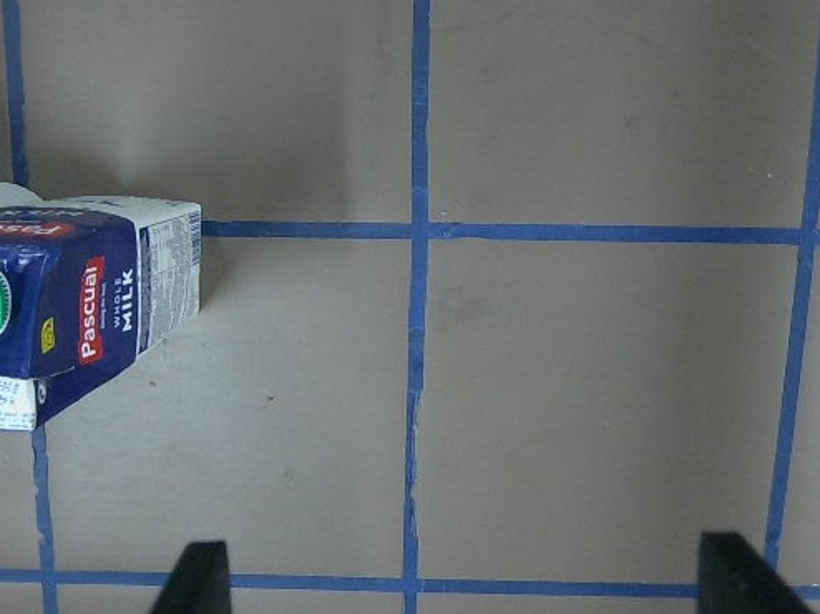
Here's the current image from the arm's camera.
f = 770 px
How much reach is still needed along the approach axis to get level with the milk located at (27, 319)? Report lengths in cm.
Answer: about 12.8 centimetres
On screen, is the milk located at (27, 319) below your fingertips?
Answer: no
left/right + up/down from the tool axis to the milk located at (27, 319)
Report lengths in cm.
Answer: 15.0 centimetres to the left / 2.7 centimetres up
